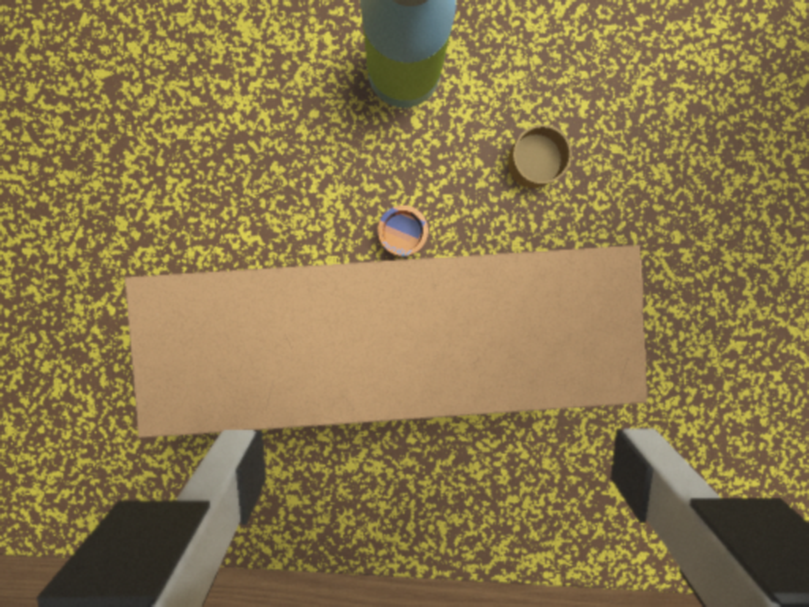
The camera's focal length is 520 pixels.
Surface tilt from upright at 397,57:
1 degree
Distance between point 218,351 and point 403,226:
6.5 inches
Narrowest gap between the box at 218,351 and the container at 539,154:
1.9 inches
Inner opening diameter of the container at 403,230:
1.1 inches
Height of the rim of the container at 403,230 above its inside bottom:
0.6 inches
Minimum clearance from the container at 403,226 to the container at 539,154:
2.8 inches
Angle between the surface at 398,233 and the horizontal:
0 degrees
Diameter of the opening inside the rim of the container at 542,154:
1.4 inches
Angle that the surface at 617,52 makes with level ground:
0 degrees
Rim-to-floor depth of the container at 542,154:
0.7 inches
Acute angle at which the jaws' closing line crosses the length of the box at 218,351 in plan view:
4 degrees
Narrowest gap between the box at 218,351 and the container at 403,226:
0.3 inches
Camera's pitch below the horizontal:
87 degrees
